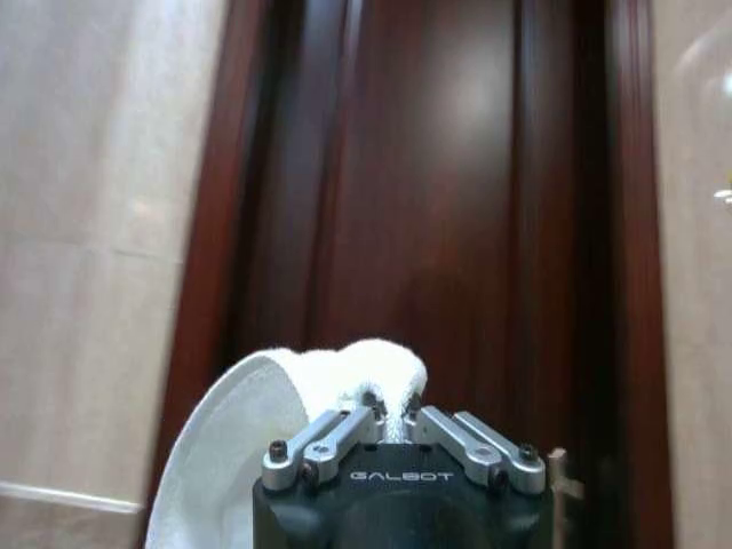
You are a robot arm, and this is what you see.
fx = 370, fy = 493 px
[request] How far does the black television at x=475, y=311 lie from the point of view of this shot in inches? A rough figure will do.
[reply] Not in view.
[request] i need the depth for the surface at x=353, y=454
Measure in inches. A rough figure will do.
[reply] 5 inches.
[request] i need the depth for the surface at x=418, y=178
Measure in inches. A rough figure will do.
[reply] 31 inches.
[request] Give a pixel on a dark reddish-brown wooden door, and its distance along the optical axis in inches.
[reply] x=458, y=229, 30 inches
